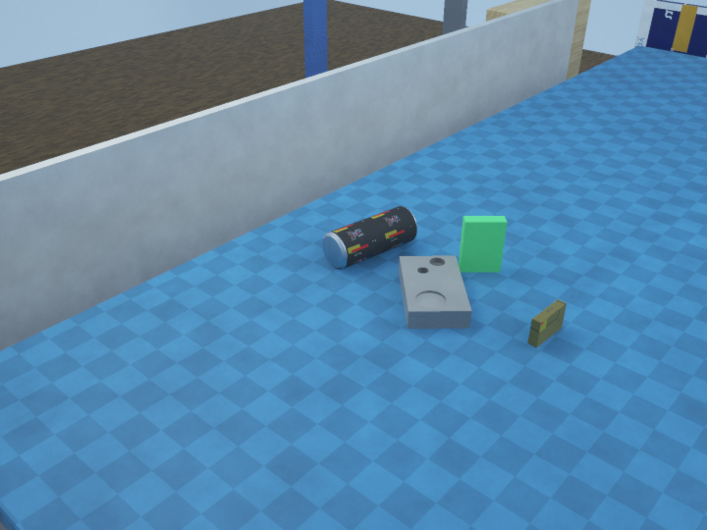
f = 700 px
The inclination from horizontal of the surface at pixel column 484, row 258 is 90°.
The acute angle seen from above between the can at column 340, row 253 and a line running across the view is 38°.
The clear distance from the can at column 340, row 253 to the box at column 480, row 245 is 7.4 cm.
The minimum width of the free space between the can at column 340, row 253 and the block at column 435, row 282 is 3.5 cm.
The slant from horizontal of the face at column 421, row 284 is 0°.
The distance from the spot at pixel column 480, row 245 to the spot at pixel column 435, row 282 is 9.2 cm.
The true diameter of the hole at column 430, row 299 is 3.7 cm.
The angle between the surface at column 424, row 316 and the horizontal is 89°.
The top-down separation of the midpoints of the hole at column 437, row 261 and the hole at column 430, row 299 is 8.8 cm.
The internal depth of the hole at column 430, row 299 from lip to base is 0.4 cm.
